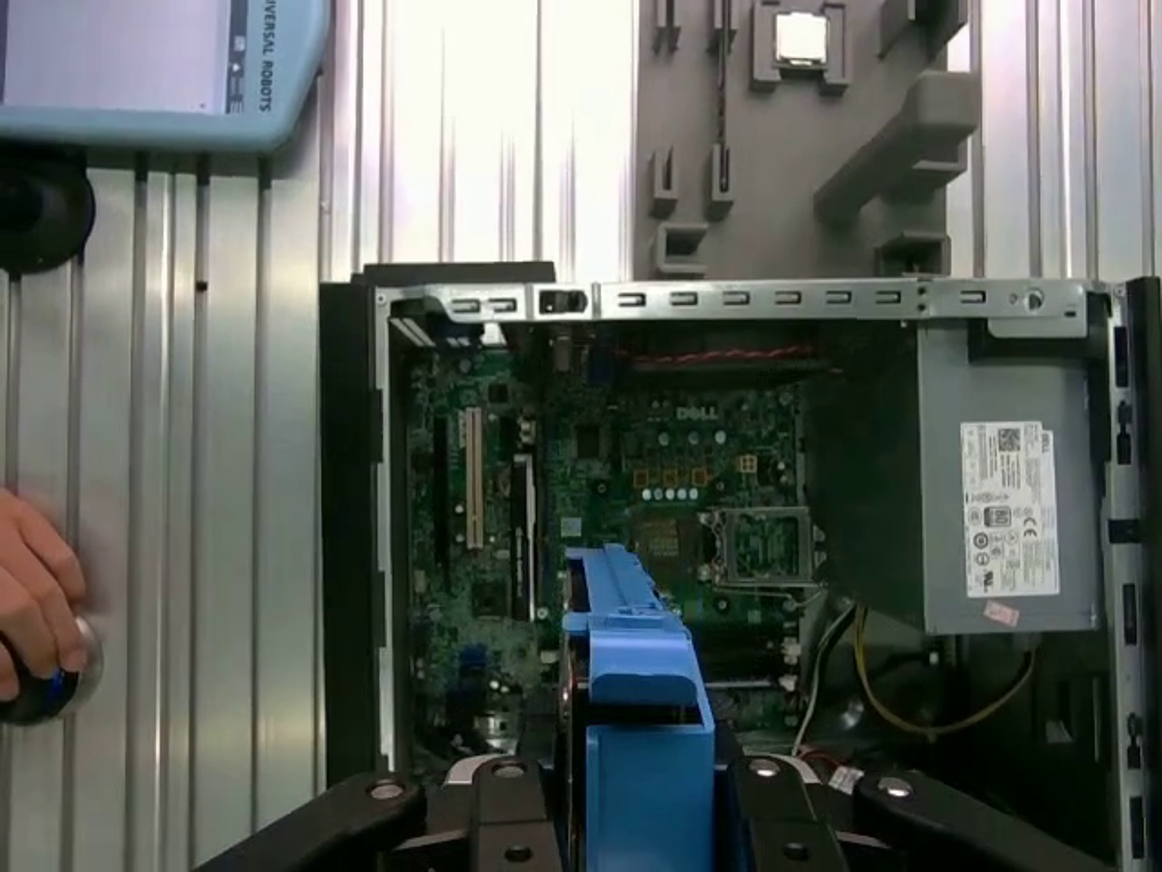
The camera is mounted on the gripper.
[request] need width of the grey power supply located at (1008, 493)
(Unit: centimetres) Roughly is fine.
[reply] 15
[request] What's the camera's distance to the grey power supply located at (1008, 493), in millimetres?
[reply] 318
